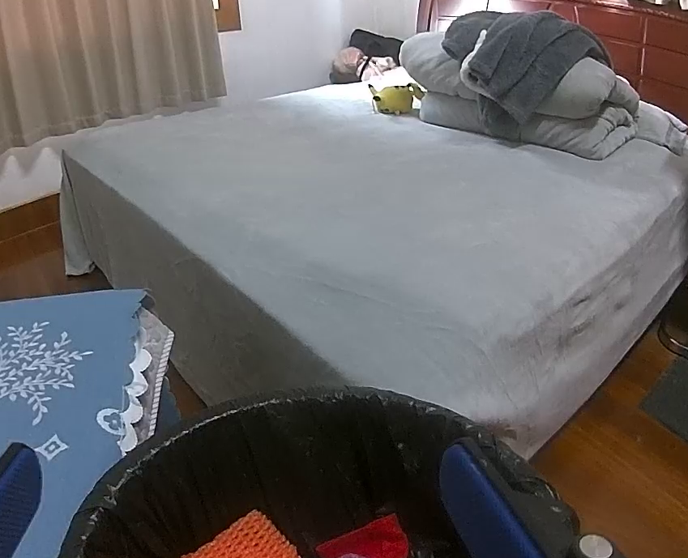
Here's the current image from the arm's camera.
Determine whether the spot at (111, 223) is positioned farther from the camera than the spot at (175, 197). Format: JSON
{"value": true}
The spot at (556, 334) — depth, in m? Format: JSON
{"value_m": 0.72}
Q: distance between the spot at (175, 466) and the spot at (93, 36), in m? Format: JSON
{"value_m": 2.21}
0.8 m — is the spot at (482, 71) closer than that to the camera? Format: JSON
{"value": false}
